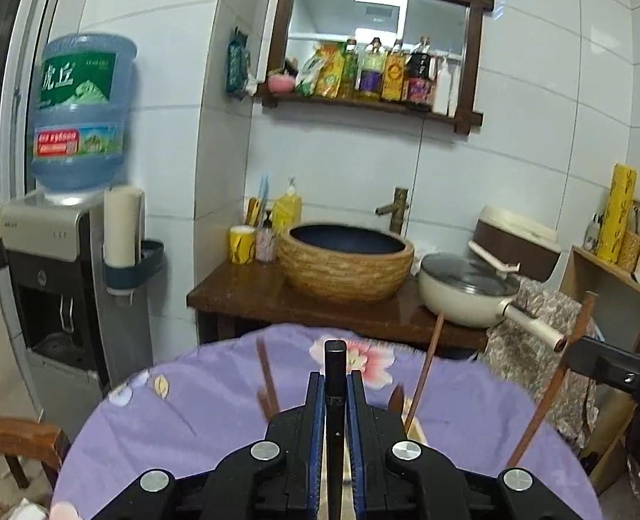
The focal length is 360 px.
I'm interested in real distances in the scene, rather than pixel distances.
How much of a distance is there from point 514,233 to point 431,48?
662 mm

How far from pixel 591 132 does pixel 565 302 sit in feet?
2.52

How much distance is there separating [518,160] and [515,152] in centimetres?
3.1

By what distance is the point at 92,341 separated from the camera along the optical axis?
73.6cm

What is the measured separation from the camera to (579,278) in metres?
1.18

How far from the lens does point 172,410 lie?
1.587ft

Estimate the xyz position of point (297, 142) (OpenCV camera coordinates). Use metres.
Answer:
(-0.081, -0.411, 1.209)

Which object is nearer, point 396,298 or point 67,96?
point 67,96

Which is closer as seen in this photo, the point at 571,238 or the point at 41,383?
the point at 41,383

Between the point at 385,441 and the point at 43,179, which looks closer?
the point at 385,441

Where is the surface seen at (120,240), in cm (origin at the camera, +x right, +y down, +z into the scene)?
(-44.0, -5.0, 70.7)

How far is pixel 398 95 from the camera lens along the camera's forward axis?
104.3 cm

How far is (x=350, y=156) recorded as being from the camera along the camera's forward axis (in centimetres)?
120.3

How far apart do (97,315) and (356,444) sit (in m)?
0.87

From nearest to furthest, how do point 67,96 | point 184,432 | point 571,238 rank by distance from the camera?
point 184,432 < point 67,96 < point 571,238

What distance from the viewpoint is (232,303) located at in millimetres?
887

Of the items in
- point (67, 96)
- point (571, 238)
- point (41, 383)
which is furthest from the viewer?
point (571, 238)

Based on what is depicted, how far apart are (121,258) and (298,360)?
45.7 cm

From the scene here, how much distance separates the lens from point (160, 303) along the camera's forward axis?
0.99 m

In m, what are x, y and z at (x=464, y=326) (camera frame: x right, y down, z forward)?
(0.374, 0.168, 0.869)

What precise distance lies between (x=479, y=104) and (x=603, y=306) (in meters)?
0.94

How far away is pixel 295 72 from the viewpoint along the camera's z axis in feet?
3.74

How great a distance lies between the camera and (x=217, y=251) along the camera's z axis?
1.09 metres
